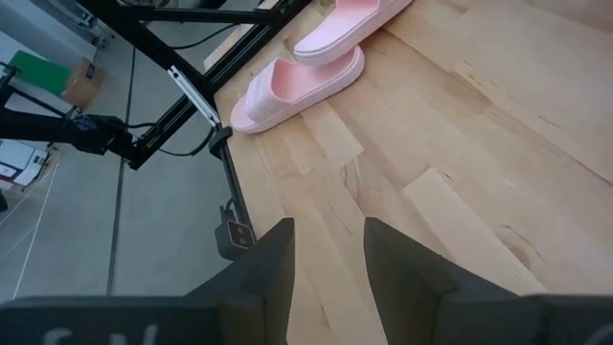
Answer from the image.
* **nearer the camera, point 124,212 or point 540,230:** point 540,230
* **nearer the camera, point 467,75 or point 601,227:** point 601,227
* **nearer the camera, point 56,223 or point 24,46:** point 56,223
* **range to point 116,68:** 509 centimeters
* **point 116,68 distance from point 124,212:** 358 centimeters
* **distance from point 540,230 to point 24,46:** 708 centimeters
